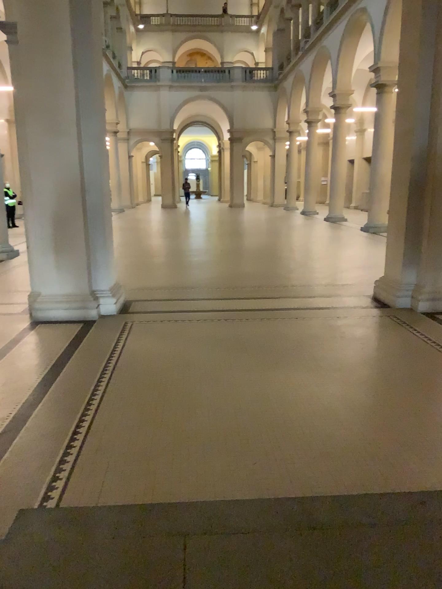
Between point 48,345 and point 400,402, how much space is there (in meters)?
3.10

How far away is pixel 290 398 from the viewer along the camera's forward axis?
3449 mm

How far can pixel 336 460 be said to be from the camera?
8.79 ft

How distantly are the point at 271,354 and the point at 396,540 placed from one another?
2295mm

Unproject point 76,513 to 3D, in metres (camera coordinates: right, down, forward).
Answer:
(-0.67, 1.05, 2.27)

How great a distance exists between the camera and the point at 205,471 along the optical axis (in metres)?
2.59

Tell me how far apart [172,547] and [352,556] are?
0.74 m

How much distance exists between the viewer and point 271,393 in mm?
3527

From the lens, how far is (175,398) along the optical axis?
3467 mm

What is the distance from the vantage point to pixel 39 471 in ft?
8.46

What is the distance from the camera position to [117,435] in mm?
2961

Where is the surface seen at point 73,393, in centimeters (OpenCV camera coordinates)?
(-106, 76, 353)

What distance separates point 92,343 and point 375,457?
113 inches

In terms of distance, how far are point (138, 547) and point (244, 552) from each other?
1.46 ft

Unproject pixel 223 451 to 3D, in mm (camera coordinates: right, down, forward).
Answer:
(18, 927, 2781)

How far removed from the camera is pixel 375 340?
4.60 meters

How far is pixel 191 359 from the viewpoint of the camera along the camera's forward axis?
4.22 meters
